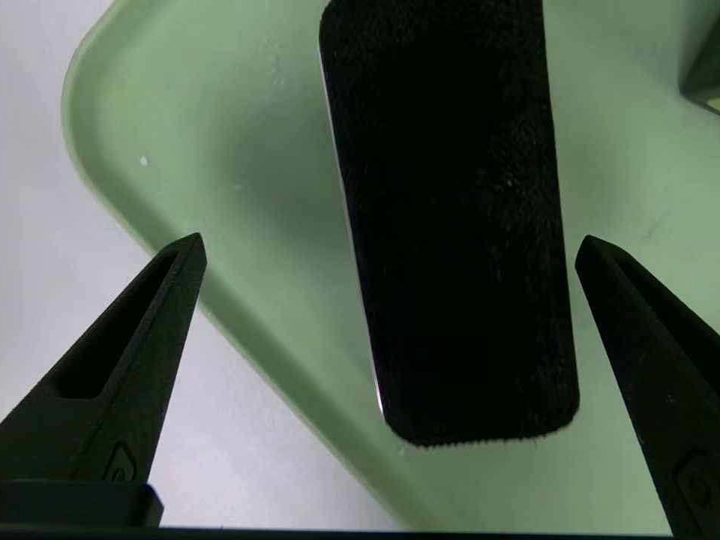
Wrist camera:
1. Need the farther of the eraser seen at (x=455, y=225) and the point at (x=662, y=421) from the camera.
eraser seen at (x=455, y=225)
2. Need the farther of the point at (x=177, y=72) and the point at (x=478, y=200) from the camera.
point at (x=177, y=72)
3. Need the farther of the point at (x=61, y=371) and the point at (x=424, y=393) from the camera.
point at (x=424, y=393)
